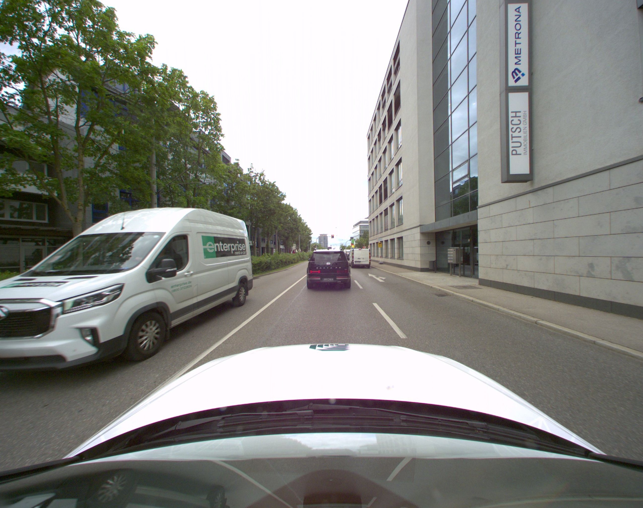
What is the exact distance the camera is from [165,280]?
4193 mm

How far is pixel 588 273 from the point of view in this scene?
5.91 meters

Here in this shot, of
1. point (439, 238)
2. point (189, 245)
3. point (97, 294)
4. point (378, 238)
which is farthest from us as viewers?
point (378, 238)

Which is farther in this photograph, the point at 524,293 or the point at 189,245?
the point at 524,293

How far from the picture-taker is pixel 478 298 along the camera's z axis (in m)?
7.32

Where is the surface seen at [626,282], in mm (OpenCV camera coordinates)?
(6435, 638, 5142)

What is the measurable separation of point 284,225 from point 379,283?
40.2 metres

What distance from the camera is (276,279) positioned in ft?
48.3

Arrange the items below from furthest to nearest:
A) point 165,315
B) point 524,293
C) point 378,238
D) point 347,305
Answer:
point 378,238 > point 524,293 > point 347,305 > point 165,315

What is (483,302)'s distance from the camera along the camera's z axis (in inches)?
271

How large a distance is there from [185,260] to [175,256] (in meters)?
0.31

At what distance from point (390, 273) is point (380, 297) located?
31.5 ft

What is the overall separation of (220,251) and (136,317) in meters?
2.85

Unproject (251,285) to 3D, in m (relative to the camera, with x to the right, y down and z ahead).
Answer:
(-2.57, 1.11, 8.30)

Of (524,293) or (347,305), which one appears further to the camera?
(524,293)

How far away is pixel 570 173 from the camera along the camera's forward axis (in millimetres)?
6338

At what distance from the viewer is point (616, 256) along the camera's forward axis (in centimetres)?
534

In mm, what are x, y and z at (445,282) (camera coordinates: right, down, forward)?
(5452, 1366, 10948)

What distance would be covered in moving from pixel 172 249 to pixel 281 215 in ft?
129

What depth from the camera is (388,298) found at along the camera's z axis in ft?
26.5

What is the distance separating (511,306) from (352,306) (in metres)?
4.13

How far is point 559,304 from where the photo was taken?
6300mm

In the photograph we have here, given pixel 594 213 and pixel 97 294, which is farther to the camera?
pixel 594 213
